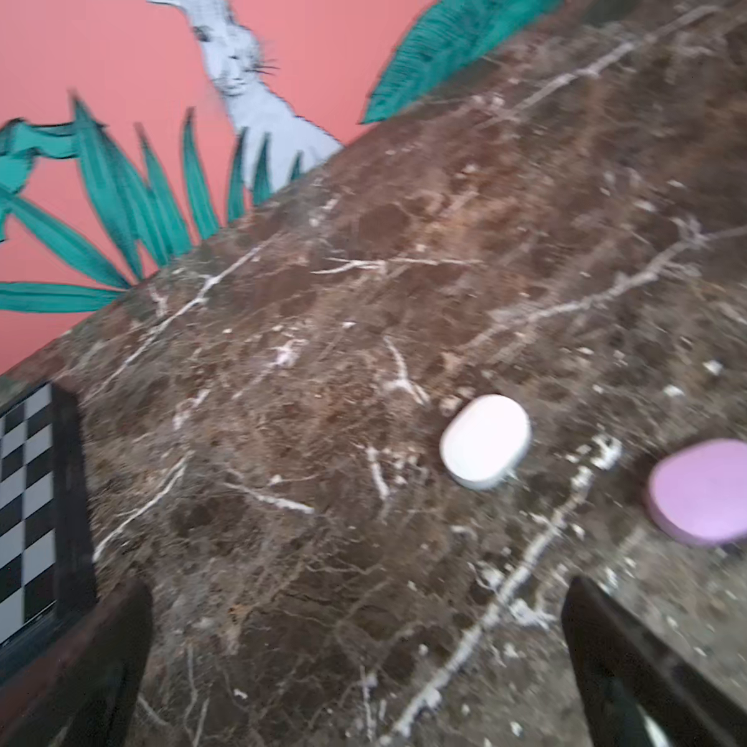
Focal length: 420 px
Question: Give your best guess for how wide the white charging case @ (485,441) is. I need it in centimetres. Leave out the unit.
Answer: 6.1

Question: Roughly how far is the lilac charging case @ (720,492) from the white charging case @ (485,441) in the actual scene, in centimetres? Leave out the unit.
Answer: 11.7

